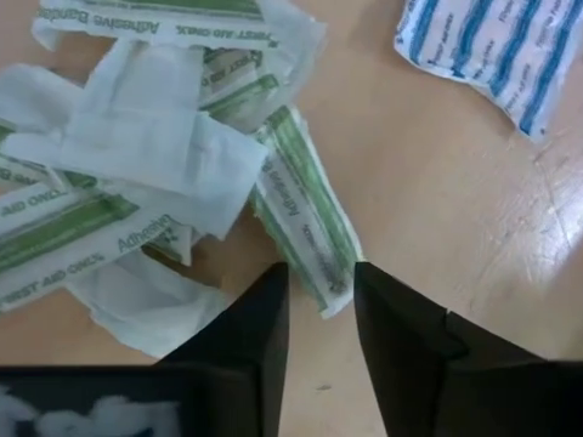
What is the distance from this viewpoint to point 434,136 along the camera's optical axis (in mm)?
115

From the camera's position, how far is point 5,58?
3.22 inches

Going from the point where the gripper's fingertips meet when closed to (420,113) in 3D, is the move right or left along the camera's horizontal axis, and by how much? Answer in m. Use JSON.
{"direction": "right", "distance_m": 0.026}

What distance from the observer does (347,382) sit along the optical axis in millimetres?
119

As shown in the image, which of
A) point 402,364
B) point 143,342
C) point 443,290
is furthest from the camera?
point 443,290

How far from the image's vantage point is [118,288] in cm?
8.8

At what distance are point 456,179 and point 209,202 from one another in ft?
0.25

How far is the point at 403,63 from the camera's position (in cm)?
10.9

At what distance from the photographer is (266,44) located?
8.7cm

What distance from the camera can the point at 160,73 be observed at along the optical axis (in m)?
0.08

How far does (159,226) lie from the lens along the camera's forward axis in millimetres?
85

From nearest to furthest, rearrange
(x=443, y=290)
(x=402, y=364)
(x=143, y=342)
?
1. (x=402, y=364)
2. (x=143, y=342)
3. (x=443, y=290)

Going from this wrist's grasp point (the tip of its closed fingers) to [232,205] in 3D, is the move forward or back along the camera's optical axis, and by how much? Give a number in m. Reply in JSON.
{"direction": "back", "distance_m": 0.022}

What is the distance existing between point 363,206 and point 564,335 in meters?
0.10

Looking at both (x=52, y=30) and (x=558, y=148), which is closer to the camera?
(x=52, y=30)

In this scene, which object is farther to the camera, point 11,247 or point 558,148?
point 558,148

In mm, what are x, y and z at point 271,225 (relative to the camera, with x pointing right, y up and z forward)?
(-5, -2, 100)

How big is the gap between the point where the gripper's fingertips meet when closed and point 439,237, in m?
0.04

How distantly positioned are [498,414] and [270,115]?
7.2 centimetres

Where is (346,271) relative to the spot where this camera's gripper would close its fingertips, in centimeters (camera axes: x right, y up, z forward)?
(0.4, 0.3, 0.0)

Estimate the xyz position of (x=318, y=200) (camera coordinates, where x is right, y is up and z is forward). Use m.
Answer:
(0.007, 0.005, 0.103)

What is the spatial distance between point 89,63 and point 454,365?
0.304 ft

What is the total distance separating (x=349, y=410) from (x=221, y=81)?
10.1 cm

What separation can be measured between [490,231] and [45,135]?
0.408 feet

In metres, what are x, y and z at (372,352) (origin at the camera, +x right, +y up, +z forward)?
(0.019, -0.031, 0.091)

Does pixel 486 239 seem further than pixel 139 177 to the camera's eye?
Yes

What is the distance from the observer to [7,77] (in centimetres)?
7.8
